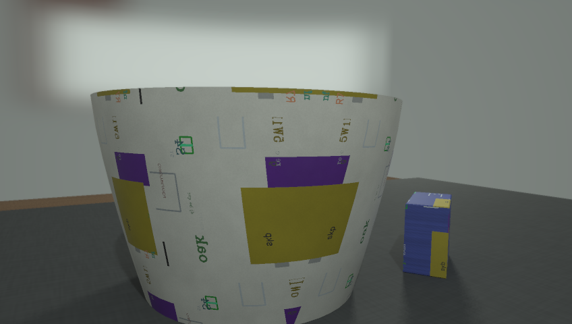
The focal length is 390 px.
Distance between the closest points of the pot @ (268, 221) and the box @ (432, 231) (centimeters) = 3.4
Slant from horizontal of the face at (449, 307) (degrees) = 0
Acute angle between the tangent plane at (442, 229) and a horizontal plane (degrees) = 90
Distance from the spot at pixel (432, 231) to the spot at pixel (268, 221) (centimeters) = 18.8
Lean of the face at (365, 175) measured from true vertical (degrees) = 12
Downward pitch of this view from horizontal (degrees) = 5
